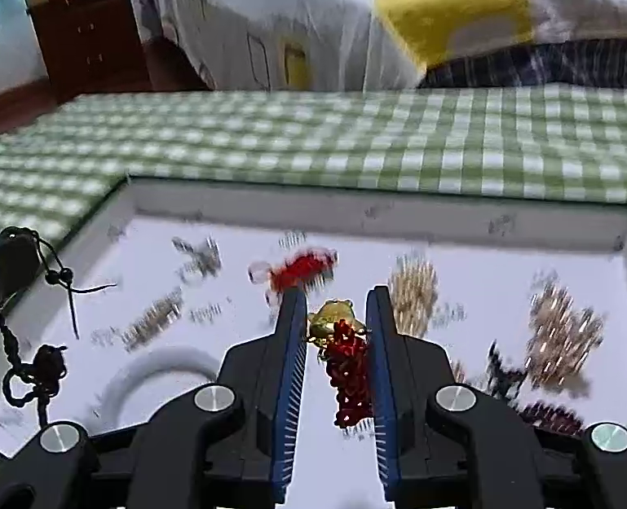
| far object the spot at [66, 406] vs the spot at [122, 482] | the spot at [66, 406] |
| viewer distance to the spot at [7, 341] | 164 mm |
| the spot at [2, 40] or the spot at [517, 50] farther away | the spot at [2, 40] |
| depth at the spot at [151, 81] | 2008 mm |
| the spot at [537, 244] distance from lens | 269 mm |
